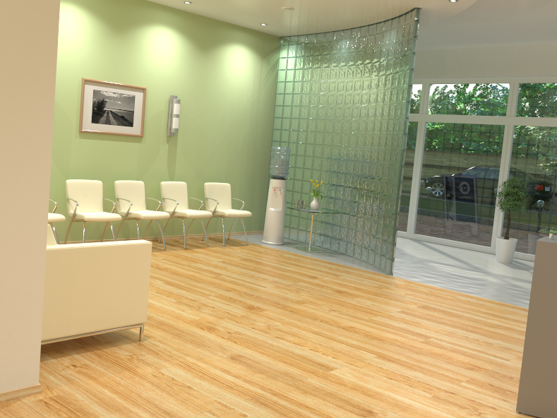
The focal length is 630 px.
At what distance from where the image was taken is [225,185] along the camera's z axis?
9724 mm

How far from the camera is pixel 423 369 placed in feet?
15.0

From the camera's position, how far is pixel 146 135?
8.77 metres

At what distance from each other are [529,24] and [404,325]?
5.32 meters

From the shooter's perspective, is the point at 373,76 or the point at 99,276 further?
the point at 373,76

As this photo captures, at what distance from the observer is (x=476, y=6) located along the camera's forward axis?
8063mm

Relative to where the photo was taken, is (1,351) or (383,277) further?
(383,277)

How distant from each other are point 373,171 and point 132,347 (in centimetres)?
516

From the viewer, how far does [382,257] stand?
8334 millimetres

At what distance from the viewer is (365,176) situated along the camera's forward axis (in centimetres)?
894

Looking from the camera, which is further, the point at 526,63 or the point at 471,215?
the point at 471,215

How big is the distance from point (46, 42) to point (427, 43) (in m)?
8.69

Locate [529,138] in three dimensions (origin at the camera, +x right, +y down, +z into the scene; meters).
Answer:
(4.13, -1.17, 10.43)

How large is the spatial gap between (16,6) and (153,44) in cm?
565

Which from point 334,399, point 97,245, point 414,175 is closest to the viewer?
point 334,399

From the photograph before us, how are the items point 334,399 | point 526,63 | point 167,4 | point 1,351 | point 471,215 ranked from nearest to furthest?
point 1,351 → point 334,399 → point 167,4 → point 526,63 → point 471,215

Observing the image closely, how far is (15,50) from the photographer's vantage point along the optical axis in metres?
3.19

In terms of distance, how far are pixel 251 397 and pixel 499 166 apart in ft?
27.1

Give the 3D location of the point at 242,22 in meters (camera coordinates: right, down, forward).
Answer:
(-0.55, -2.85, 9.54)

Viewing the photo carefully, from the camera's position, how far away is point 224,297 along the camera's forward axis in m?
6.12

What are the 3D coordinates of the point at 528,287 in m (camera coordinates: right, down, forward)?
(3.17, 1.00, 8.09)

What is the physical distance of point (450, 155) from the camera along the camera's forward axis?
1138cm

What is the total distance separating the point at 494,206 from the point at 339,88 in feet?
11.6
